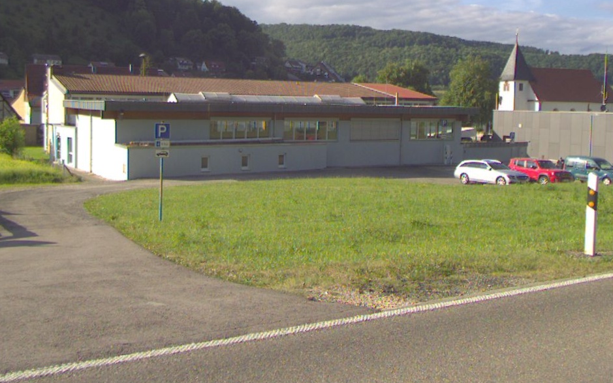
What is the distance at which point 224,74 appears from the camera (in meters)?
72.7

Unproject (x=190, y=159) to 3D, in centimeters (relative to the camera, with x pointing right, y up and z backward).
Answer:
(-771, 203, -4196)

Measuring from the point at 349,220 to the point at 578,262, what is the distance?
25.0 feet

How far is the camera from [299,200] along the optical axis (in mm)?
22361

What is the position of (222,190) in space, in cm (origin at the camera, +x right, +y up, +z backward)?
(-354, 2, -2681)

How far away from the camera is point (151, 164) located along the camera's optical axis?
4025cm

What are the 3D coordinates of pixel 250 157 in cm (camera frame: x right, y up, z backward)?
(-398, 229, -4489)

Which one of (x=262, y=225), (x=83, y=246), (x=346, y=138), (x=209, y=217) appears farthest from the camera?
(x=346, y=138)

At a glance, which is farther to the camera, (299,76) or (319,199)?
(299,76)

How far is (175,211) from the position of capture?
18.6 meters

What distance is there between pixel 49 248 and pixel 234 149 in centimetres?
3391

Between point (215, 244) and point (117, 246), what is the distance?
170cm

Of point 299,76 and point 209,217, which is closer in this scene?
point 209,217

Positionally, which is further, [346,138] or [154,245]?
[346,138]

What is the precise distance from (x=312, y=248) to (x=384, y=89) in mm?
67578

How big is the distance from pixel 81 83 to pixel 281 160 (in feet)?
75.0

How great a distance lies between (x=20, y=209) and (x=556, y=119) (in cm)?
6061

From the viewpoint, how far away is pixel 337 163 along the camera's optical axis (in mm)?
49464

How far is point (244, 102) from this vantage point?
45.2 m

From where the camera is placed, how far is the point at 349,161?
2005 inches

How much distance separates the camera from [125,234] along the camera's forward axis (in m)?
13.3

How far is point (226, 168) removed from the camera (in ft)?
142

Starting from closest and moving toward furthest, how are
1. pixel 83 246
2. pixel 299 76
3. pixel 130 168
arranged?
pixel 83 246 < pixel 130 168 < pixel 299 76
